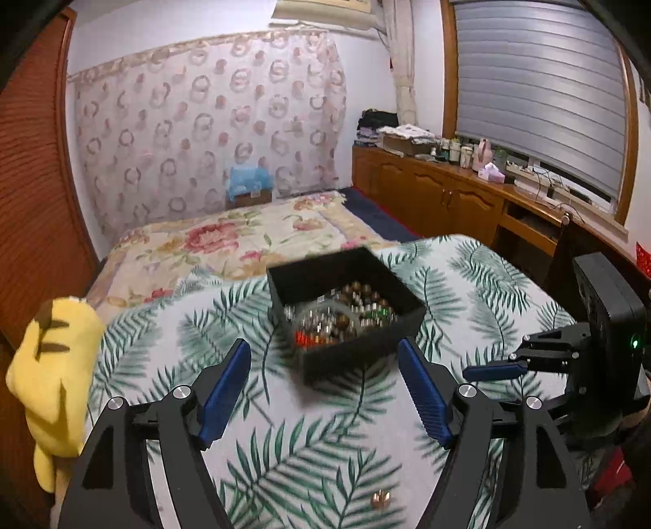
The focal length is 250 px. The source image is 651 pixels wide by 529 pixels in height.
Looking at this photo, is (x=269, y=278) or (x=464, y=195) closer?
(x=269, y=278)

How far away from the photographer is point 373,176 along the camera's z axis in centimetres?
197.2

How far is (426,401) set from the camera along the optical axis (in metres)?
0.08

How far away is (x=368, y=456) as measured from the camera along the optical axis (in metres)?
0.16

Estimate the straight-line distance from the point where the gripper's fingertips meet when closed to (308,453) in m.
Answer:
0.11

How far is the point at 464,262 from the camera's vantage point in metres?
0.39

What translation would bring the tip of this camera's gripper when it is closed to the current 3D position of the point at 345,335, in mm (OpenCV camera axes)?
(21, 26, 122)

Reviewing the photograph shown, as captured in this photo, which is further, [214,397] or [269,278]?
[269,278]

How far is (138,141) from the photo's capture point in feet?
4.21

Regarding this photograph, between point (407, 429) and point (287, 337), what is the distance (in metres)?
0.14

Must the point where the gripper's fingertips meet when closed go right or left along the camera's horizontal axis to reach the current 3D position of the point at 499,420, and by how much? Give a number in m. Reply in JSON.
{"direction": "right", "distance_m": 0.059}

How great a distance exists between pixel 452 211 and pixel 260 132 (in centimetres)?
155.2

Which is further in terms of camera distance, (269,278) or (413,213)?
(413,213)

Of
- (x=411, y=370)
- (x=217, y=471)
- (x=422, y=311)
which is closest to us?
(x=411, y=370)

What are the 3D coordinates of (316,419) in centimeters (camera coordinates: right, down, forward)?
(-0.7, 12.2, 19.0)

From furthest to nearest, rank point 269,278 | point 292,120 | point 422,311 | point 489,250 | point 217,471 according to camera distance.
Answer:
1. point 292,120
2. point 489,250
3. point 269,278
4. point 422,311
5. point 217,471

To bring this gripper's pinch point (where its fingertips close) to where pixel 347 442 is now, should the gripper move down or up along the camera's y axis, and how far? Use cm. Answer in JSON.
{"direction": "down", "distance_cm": 10.1}

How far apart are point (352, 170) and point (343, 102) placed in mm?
671

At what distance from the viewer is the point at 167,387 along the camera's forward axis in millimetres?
201

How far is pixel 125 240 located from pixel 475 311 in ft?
4.69

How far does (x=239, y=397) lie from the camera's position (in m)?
0.20

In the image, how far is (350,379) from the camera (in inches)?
8.78

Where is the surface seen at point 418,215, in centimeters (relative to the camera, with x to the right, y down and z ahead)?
(65.1, -43.3, 163.4)

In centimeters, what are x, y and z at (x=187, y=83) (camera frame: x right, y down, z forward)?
(-102.7, -144.1, 123.0)

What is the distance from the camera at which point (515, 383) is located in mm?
196

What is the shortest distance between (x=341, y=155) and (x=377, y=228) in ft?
4.41

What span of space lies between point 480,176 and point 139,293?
1.75 meters
